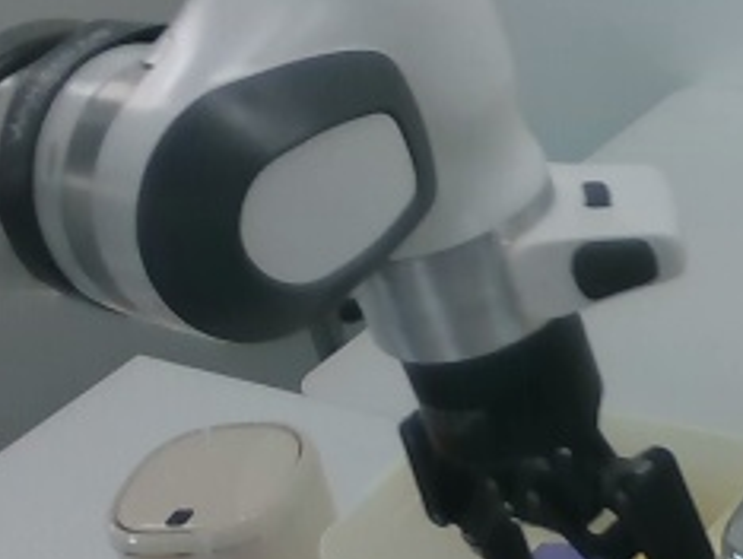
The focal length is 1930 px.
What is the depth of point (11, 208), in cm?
67.7
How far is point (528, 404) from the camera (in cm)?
75.6
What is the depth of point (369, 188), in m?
0.650
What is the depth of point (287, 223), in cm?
63.3
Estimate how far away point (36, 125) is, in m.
0.664
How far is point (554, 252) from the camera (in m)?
0.722
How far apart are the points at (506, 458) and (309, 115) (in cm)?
18.6
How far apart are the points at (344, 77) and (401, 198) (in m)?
0.045
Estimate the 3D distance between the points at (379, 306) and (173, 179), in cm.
13.1
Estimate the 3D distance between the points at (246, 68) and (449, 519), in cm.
28.8
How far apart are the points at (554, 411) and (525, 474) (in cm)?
4.9
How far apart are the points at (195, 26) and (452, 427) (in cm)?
19.5
